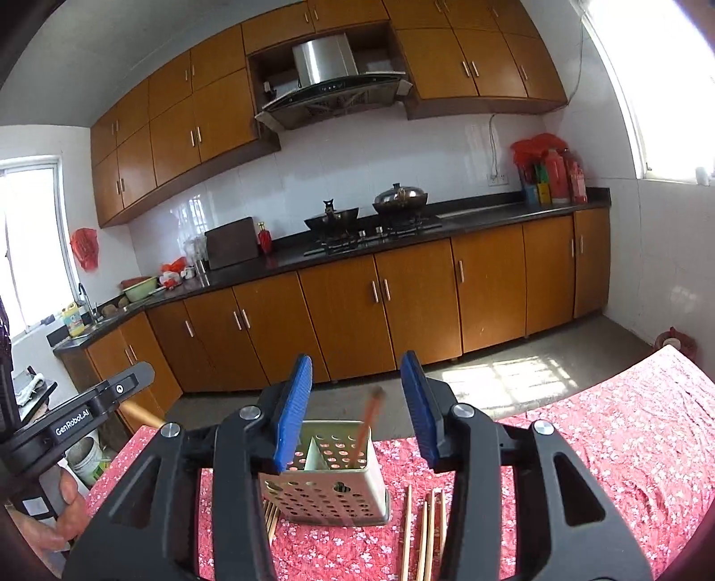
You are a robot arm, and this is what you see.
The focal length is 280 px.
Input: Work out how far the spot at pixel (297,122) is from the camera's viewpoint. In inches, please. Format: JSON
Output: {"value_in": 58.8}
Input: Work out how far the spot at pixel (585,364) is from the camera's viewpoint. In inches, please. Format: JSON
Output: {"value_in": 41.6}
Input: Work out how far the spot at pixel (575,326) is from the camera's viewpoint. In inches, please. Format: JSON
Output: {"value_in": 54.5}
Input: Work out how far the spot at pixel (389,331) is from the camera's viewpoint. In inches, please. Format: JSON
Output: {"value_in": 55.3}
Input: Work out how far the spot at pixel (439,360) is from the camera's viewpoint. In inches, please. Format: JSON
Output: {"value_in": 57.5}
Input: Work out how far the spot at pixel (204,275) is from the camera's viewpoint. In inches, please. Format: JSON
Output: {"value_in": 67.5}
